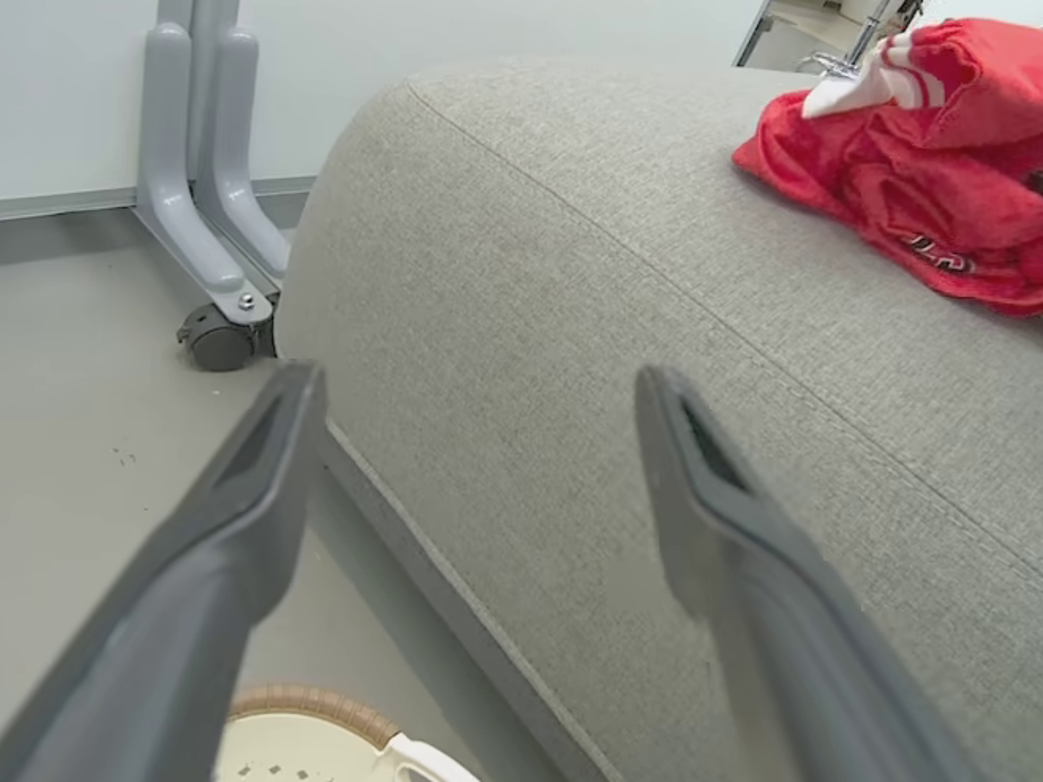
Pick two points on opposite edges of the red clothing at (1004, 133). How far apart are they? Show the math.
Real span ≈ 12.0 cm
Opposite edges: (951, 298), (1038, 29)
Apparent span = √((1038 − 951)² + (298 − 29)²) = 283 px
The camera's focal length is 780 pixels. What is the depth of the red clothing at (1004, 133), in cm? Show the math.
Distance = focal length × real span / apparent span = 780 × 12.0 / 283 = 33.1 cm
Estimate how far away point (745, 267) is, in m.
0.352
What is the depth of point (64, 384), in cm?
62.4
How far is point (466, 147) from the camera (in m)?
0.422
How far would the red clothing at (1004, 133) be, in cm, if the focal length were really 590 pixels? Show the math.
Distance = focal length × real span / apparent span = 590 × 12.0 / 283 = 25.0 cm
